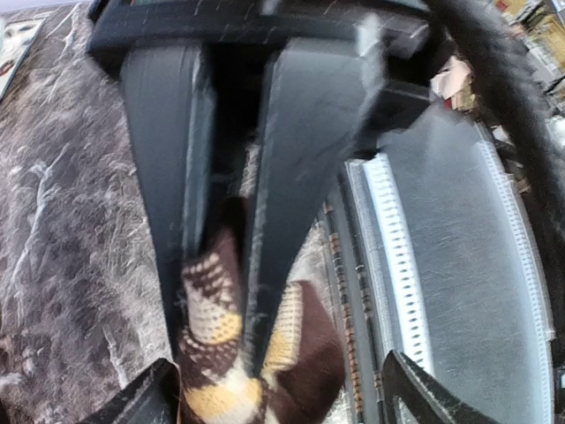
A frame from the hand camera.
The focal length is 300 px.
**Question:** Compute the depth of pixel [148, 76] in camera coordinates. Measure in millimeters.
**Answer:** Around 55 millimeters

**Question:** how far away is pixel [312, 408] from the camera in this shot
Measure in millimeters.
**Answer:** Around 81 millimeters

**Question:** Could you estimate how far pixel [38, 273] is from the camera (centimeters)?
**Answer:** Around 24.0 centimeters

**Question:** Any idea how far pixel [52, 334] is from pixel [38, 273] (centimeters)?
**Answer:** Around 6.4 centimeters

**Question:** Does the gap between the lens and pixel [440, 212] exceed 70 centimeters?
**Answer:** No

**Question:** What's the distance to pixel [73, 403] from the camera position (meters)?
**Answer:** Around 0.203 meters

